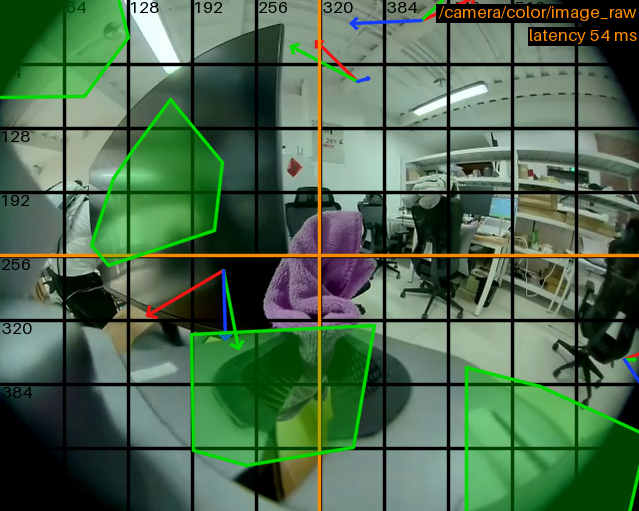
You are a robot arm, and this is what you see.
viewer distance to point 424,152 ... 8 ft
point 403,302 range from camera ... 4 ft
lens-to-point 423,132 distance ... 7 ft
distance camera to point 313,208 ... 4 ft
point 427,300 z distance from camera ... 4 ft
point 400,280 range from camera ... 5 ft
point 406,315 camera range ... 4 ft
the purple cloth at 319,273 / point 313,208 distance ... 4 ft
